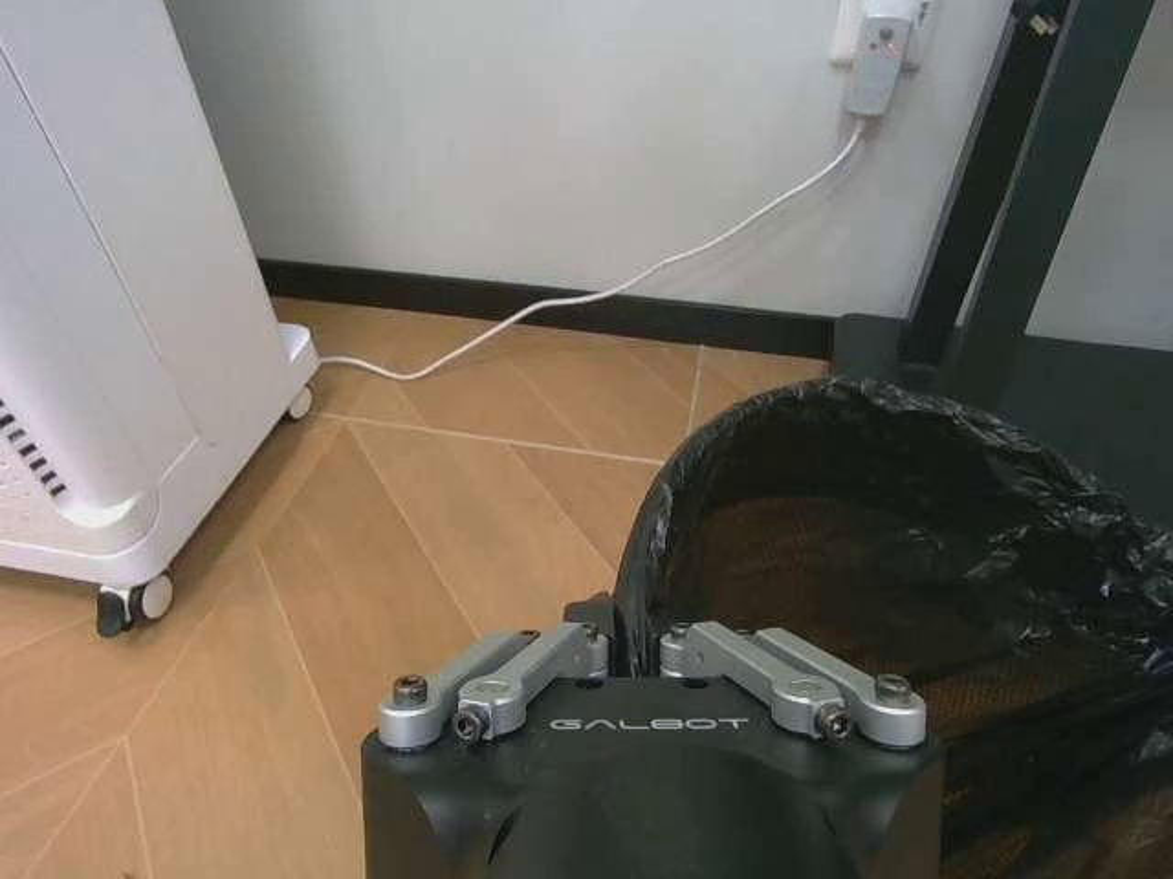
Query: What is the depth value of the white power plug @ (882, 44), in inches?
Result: The depth of the white power plug @ (882, 44) is 26.2 inches.
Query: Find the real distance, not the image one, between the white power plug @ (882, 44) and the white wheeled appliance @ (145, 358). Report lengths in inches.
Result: The segment joining the white power plug @ (882, 44) and the white wheeled appliance @ (145, 358) has a length of 27.7 inches.
